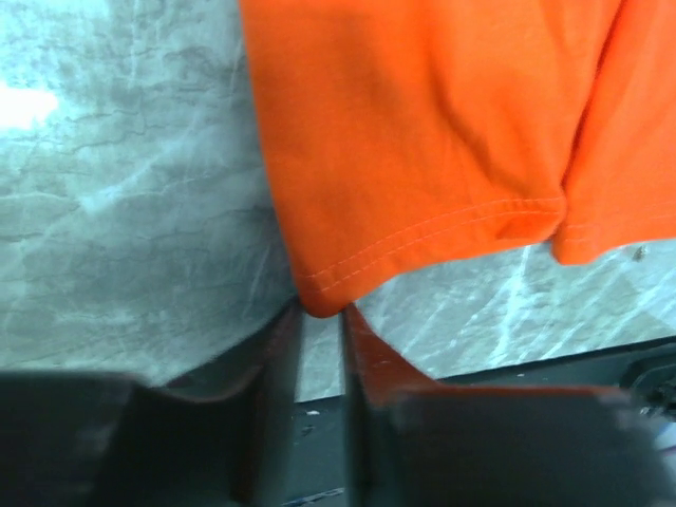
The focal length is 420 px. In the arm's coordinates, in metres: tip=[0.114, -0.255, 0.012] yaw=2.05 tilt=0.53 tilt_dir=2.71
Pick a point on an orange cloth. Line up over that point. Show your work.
Orange cloth: at (435, 131)
Going straight down, the gripper lands at: (320, 305)
Offset right in the image ≈ 0.038 m
Offset up in the image ≈ 0.059 m
Image right, in the arm's axes = (cos(yaw), sin(yaw)) = (cos(2.05), sin(2.05)) = (-0.461, 0.887)
Image up, in the arm's axes = (-sin(yaw), cos(yaw)) = (-0.887, -0.461)
Move = offset right × image right + offset up × image up = 0.038 × (-0.461, 0.887) + 0.059 × (-0.887, -0.461) = (-0.070, 0.007) m
Goal = tip + move = (0.114, -0.255) + (-0.070, 0.007) = (0.044, -0.248) m
Length of the move = √((-0.070)² + 0.007²) = 0.070 m
Lined up before the move (within 0.02 m)? 0.070 ≥ 0.02, so no
